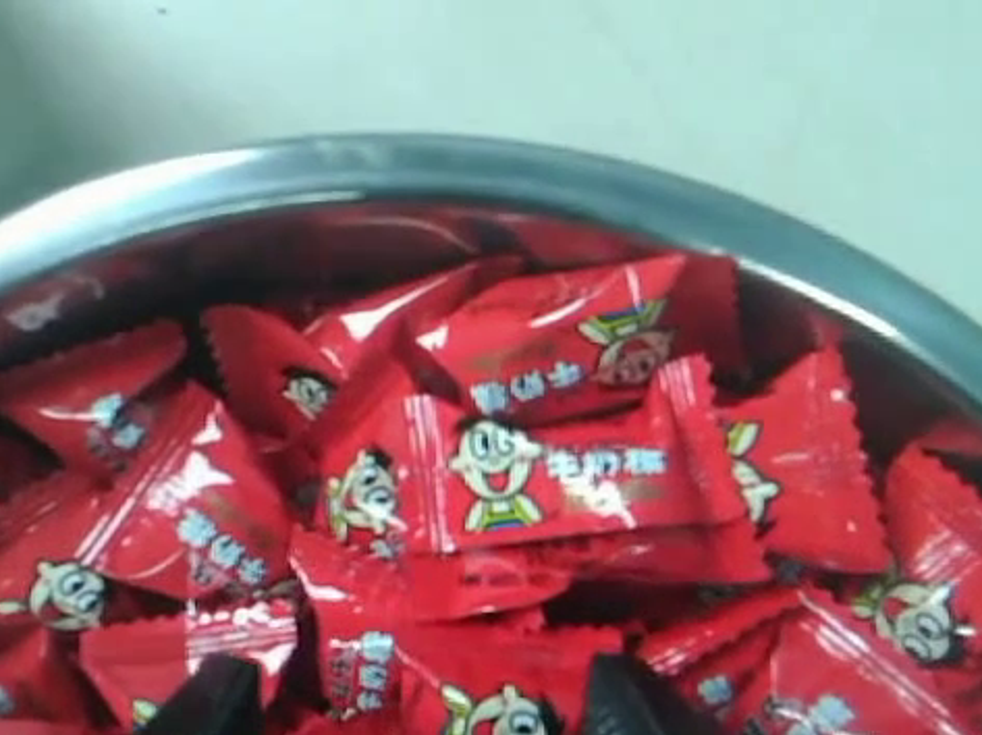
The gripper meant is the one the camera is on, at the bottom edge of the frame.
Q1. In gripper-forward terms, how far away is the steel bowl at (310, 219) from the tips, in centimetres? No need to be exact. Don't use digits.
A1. three centimetres

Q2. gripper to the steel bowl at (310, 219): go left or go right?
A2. left

